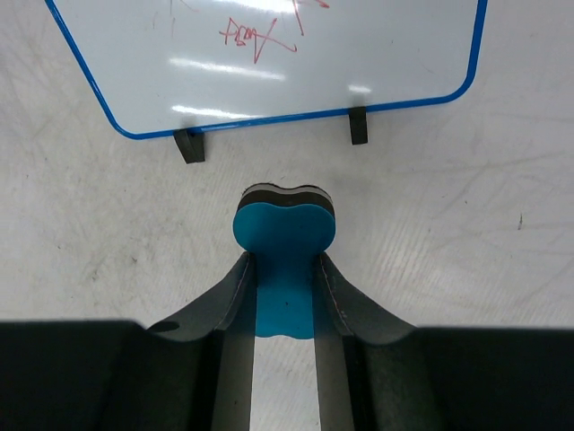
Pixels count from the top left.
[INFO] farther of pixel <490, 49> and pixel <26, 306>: Pixel <26, 306>.
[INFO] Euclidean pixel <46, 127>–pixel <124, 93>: 13.9 cm.
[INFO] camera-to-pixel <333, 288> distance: 10.1 cm.
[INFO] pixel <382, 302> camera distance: 31.4 cm.
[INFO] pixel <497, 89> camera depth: 28.9 cm.
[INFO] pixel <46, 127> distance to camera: 36.6 cm.
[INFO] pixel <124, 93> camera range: 29.3 cm.
